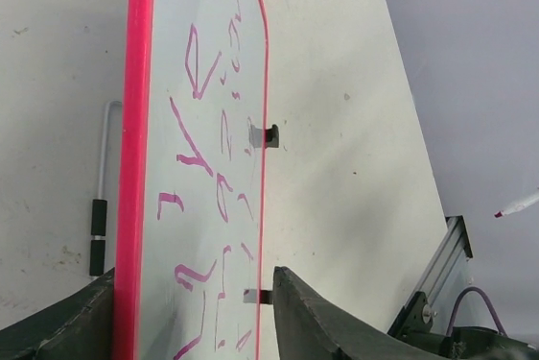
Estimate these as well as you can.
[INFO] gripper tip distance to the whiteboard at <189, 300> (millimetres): 17
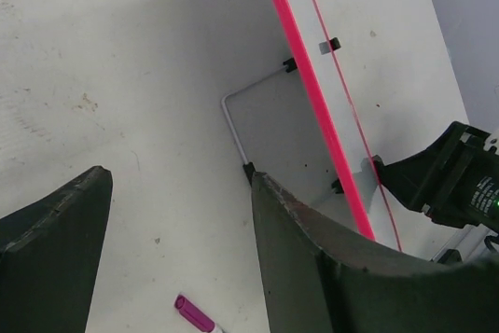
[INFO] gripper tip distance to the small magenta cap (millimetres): 236
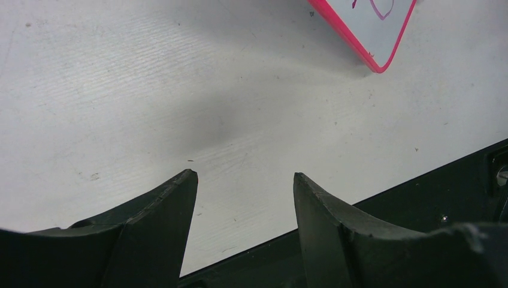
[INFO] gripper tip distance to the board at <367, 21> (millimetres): 151
